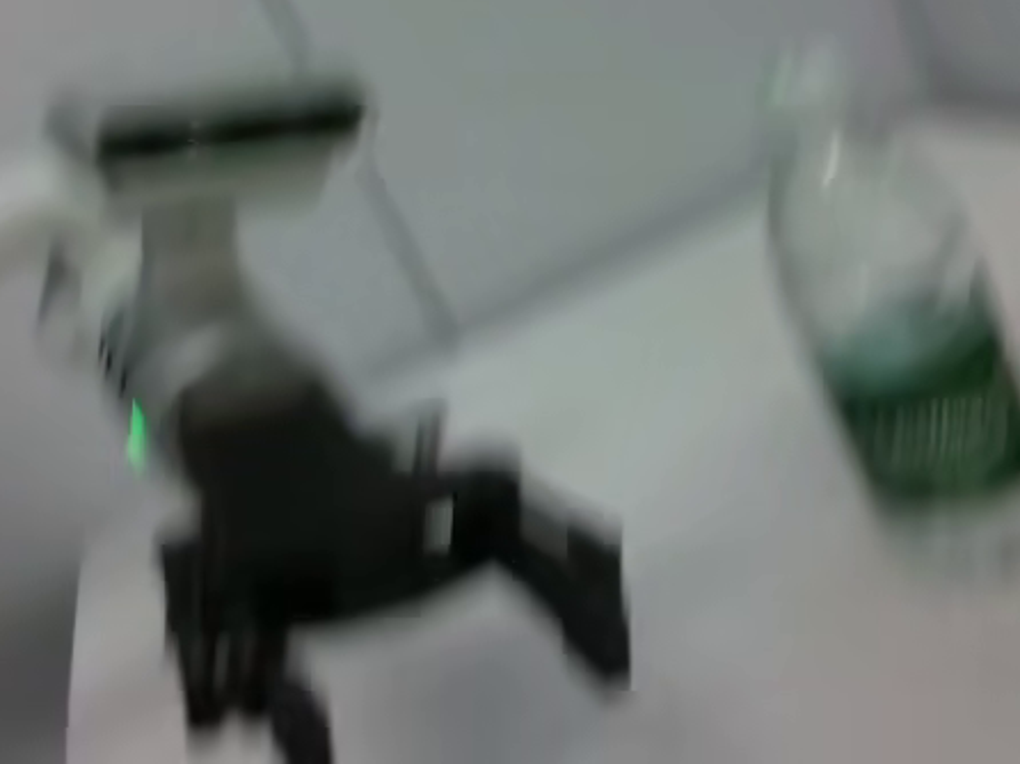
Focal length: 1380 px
Based on the photo, the length of the bottle seen at (881, 273) is estimated at 17 centimetres.
The width across the bottle seen at (881, 273) works out to 6 centimetres.
The bottle seen at (881, 273) is at a depth of 41 centimetres.
